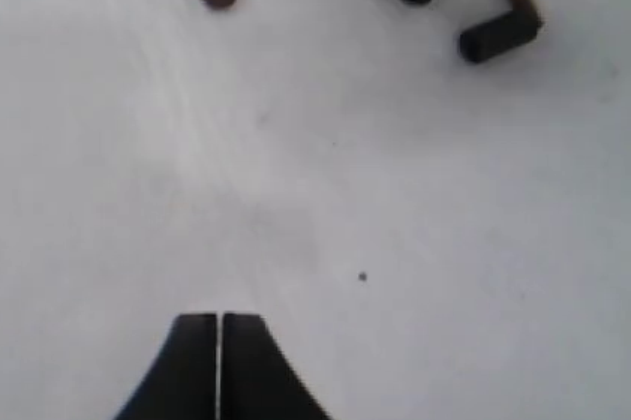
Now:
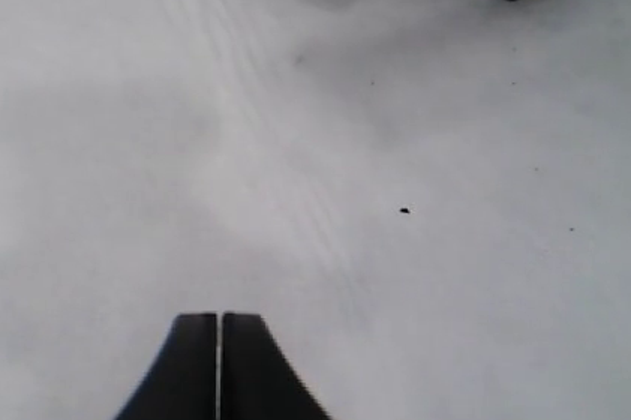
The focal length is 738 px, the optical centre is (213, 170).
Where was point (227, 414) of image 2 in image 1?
on the gripper
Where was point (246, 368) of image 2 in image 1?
on the gripper
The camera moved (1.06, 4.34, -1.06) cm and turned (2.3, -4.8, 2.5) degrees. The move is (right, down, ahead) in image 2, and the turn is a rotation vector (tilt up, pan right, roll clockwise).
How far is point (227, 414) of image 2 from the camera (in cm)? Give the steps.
Match in image 1: it moves with the camera, so can't triangulate
Depth by eye: about 9.9 cm
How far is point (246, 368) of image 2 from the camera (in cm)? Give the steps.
Match in image 1: it moves with the camera, so can't triangulate
Depth by eye: about 9.6 cm
